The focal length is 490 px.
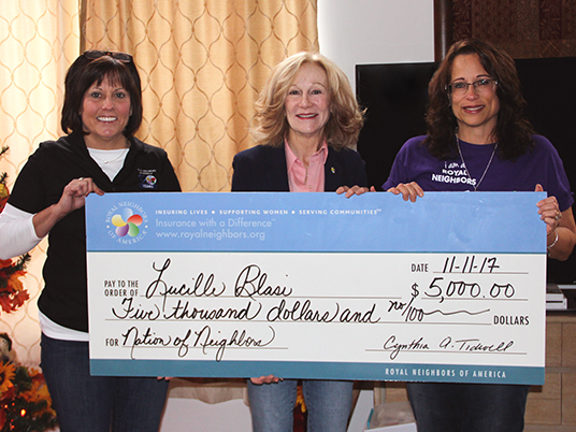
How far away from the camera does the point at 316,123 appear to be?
154 centimetres

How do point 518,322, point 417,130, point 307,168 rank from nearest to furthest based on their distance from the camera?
point 518,322 → point 307,168 → point 417,130

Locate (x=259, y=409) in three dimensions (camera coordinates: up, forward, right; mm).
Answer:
(-576, 1468, -85)

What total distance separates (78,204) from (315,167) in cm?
70

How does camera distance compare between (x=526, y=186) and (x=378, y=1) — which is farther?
(x=378, y=1)

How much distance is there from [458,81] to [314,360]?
886 mm

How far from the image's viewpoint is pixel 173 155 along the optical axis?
269 cm

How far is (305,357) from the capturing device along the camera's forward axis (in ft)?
4.34

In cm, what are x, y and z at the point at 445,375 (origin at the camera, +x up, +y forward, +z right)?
(-42, 130, 41)

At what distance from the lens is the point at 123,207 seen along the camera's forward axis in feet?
4.31

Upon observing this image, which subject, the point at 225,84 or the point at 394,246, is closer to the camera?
the point at 394,246

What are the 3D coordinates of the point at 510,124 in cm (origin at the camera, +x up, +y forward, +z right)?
(26, 141, 63)

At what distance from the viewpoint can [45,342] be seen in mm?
1380

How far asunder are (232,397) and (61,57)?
6.85 ft

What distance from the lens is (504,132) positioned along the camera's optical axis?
141cm

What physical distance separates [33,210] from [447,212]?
110cm

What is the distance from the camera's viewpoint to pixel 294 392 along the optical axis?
1.50 meters

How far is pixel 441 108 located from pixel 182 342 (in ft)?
3.34

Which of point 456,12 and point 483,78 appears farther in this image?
point 456,12

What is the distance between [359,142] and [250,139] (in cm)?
60

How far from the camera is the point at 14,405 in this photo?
7.22 feet

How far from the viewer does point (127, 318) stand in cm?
134

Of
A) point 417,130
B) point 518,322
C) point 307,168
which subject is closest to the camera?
point 518,322
